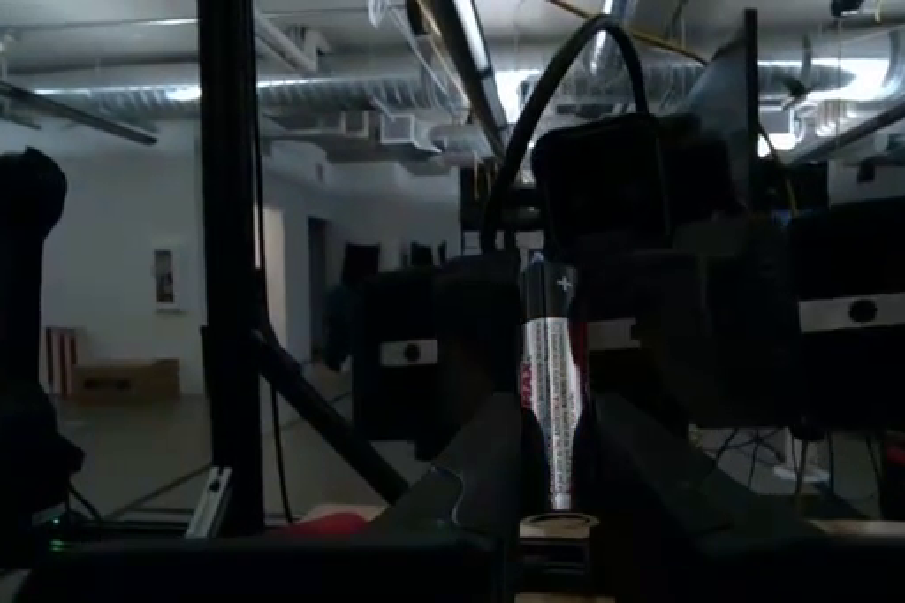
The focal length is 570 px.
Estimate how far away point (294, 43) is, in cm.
376.7
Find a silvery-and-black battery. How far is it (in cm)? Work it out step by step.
Pixel: (552, 370)
Edges: (553, 262), (553, 510)
Apparent span = 510 − 262 = 248 px
Physical span ≈ 4.6 cm
Depth = focal length × physical span / apparent span = 570 × 4.6 / 248 = 10.6 cm
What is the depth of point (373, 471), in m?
0.53
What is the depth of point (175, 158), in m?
4.87
